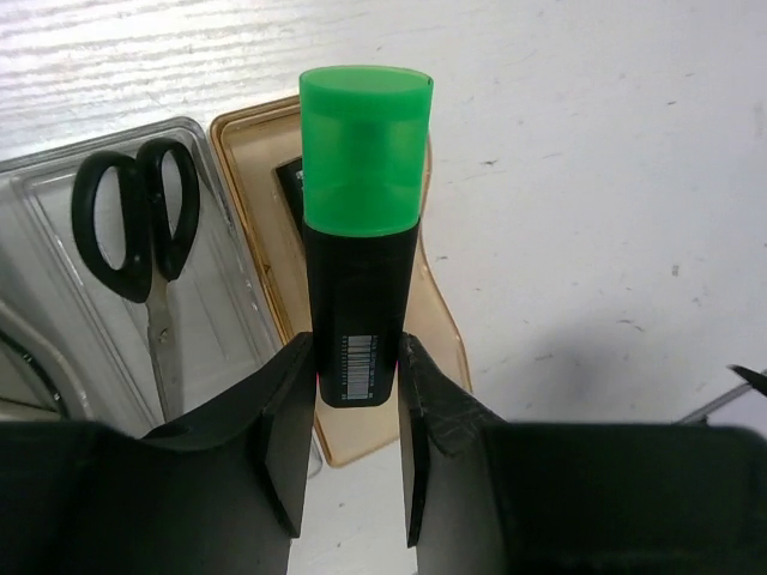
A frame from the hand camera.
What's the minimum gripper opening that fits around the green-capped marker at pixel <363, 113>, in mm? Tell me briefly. Measured across, the green-capped marker at pixel <363, 113> comes to 27mm.
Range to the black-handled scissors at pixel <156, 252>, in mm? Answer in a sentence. Relative to the camera, the black-handled scissors at pixel <156, 252> sit at a depth of 200mm.
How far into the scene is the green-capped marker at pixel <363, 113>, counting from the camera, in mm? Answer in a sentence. Measured from the camera, the green-capped marker at pixel <363, 113> is 91mm away.
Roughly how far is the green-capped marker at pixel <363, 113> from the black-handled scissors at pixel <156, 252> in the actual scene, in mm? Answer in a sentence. Measured in 3D, the distance from the green-capped marker at pixel <363, 113> to the black-handled scissors at pixel <156, 252> is 143mm.
